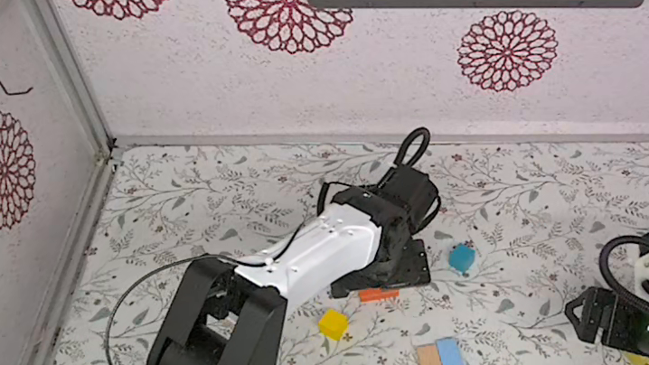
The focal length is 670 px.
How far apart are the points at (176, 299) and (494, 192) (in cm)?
70.2
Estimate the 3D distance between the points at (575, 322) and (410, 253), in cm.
23.0
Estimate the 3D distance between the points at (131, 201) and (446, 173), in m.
0.547
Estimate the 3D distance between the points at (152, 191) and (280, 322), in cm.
70.0
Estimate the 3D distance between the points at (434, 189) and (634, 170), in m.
0.531
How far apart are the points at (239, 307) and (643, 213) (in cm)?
78.6
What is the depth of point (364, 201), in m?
0.738
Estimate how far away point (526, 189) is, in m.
1.171
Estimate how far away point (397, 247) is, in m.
0.759
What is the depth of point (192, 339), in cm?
56.2
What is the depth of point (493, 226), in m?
1.123
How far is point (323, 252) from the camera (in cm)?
63.9
